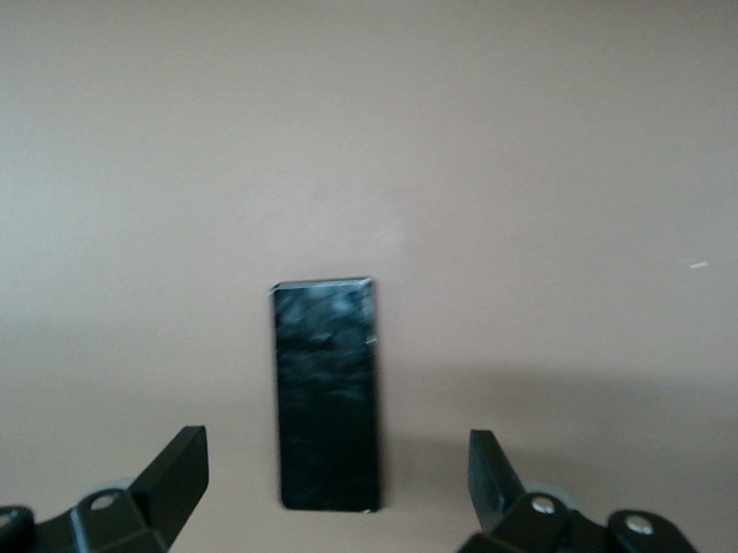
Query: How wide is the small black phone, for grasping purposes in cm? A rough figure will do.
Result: 7 centimetres
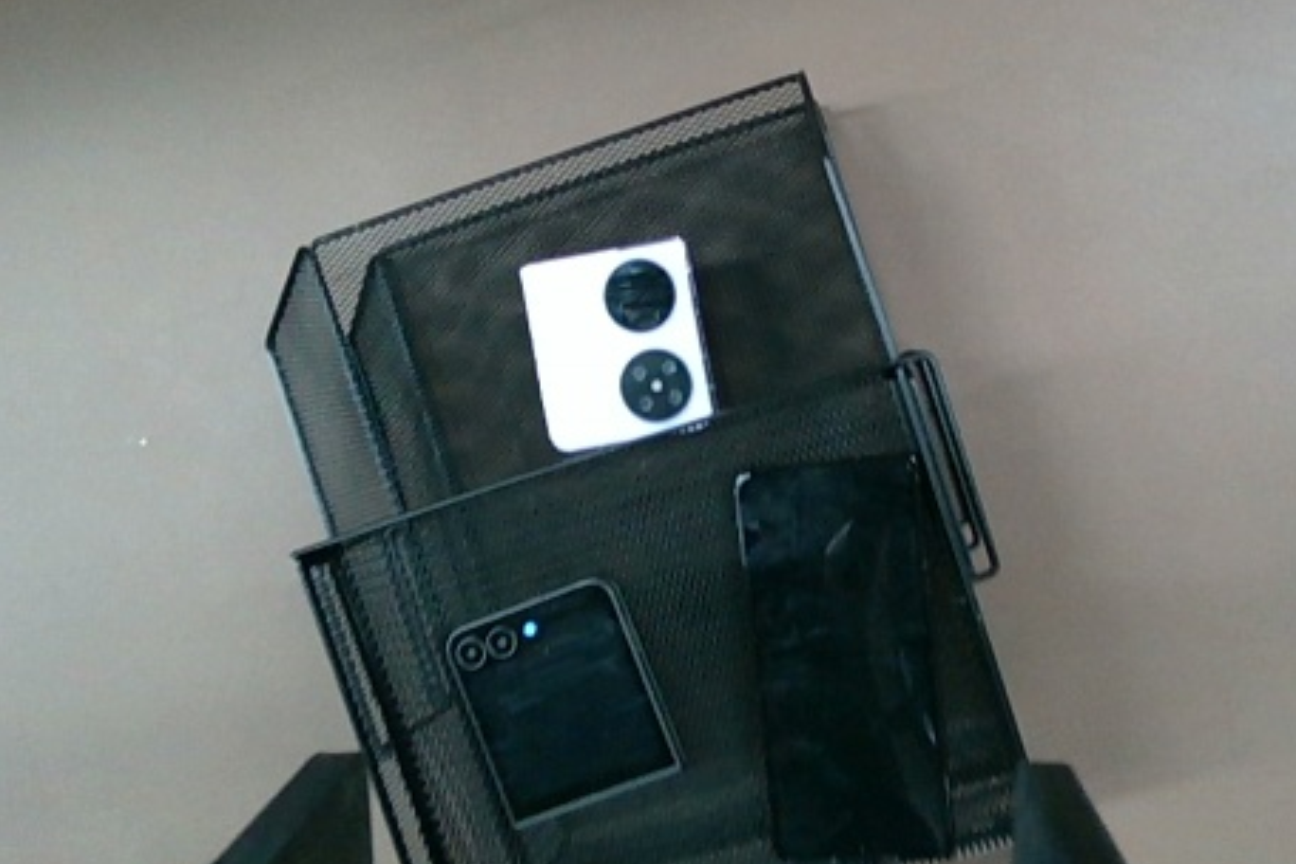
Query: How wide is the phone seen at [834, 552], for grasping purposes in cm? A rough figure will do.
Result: 7 centimetres
